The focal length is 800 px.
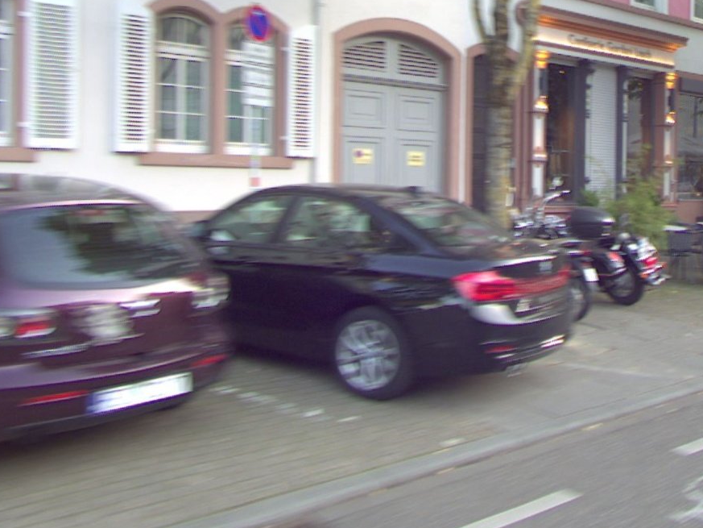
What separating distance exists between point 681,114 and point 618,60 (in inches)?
170

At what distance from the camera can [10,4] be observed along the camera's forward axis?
950cm

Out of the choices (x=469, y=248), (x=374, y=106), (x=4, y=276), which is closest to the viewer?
(x=4, y=276)

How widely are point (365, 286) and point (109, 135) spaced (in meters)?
5.58

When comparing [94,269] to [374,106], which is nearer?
[94,269]

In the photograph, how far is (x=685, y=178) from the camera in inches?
728

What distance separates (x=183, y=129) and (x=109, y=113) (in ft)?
4.96

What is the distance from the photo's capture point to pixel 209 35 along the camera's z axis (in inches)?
425

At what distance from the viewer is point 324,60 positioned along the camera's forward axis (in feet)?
38.2

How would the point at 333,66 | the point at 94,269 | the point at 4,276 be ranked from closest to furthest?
the point at 4,276 → the point at 94,269 → the point at 333,66

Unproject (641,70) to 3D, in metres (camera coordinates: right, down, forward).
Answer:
(6.07, -3.88, 15.90)

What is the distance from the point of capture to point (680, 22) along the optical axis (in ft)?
53.9

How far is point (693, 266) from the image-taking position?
12691 mm

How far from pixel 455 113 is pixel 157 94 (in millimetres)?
4969

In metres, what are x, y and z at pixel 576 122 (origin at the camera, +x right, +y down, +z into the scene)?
(4.35, -2.63, 14.94)

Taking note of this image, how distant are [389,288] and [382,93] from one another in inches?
296

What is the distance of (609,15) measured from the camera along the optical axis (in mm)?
15010

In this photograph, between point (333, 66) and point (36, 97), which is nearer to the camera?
point (36, 97)

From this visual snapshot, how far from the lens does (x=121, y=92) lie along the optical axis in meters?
10.0

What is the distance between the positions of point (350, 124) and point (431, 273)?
280 inches

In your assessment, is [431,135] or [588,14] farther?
[588,14]

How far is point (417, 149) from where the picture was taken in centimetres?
1307

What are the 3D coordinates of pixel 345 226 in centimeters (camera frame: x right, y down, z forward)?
(-3, -27, 604)
